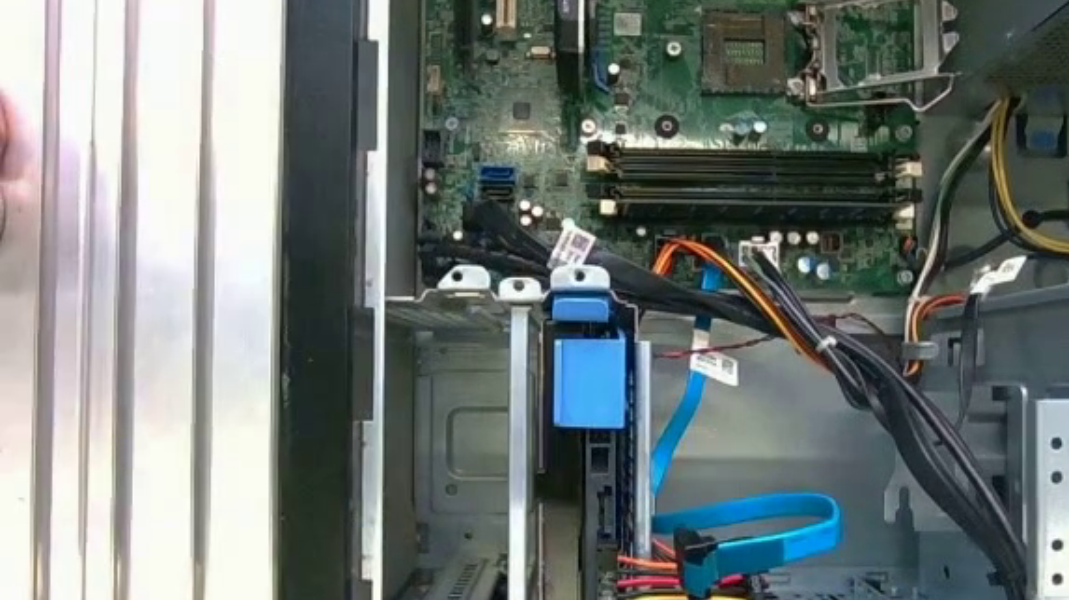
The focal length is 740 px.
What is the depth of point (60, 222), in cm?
37.1
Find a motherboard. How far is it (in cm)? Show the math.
Pixel: (624, 49)
Endpoints: (424, 97), (905, 97)
Apparent size = 905 - 424 = 481 px
Real size: about 23.5 cm
Depth = focal length * real size / apparent size = 740 * 23.5 / 481 = 36.2 cm
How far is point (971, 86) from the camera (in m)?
0.343
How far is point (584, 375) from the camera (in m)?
0.219
